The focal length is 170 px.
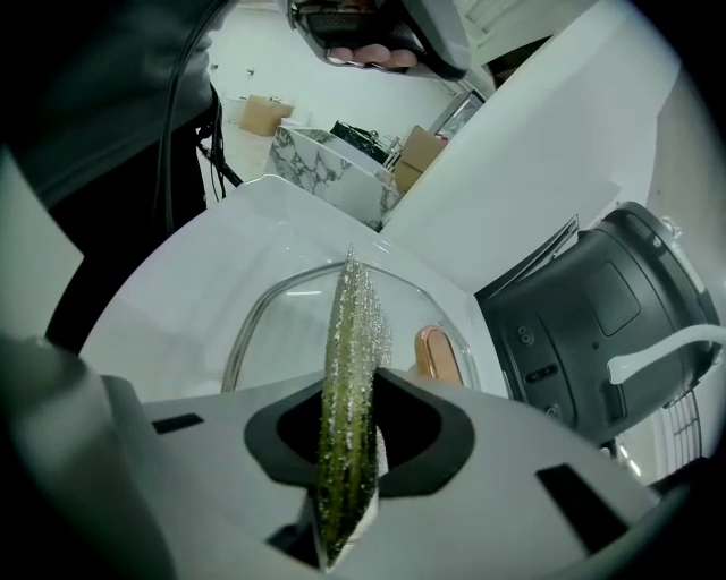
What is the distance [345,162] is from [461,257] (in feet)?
1.464

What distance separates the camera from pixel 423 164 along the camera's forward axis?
1067 millimetres

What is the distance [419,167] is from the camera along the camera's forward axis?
1081mm

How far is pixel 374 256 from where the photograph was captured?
0.258m

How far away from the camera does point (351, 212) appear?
0.599 metres

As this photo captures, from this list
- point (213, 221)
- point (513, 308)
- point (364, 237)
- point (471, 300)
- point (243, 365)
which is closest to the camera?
point (243, 365)

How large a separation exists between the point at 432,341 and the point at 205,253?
214mm

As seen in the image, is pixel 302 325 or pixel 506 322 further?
pixel 506 322

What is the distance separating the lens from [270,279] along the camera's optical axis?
0.525 ft

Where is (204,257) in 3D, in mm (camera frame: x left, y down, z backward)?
(145, -25, -122)

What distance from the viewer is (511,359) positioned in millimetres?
372

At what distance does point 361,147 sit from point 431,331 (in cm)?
144.3

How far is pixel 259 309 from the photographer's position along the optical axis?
140 millimetres

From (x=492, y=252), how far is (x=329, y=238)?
0.349m

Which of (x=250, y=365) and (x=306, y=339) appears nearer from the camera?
(x=250, y=365)

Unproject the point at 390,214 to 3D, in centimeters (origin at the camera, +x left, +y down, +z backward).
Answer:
(-9.3, -24.0, -55.7)

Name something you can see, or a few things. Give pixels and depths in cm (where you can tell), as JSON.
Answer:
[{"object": "knob", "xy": [433, 354], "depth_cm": 11.9}, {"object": "dark appliance", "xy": [589, 330]}, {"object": "wet sponge", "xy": [354, 373], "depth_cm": 7.3}, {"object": "lid", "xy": [284, 330], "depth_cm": 14.8}]

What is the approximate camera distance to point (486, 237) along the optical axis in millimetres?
307
